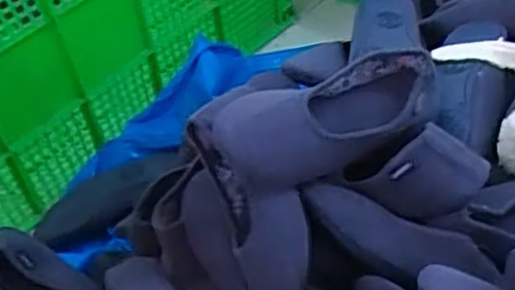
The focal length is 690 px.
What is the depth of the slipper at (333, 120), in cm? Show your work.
Edge pixels: (211, 144), (433, 83)
Physical size parallel to the image plane ≈ 23.1 cm
Size in the image = √((433 − 211)² + (144 − 83)²) = 230 px
Distance = focal length × physical size / size in the image = 690 × 23.1 / 230 = 69.3 cm
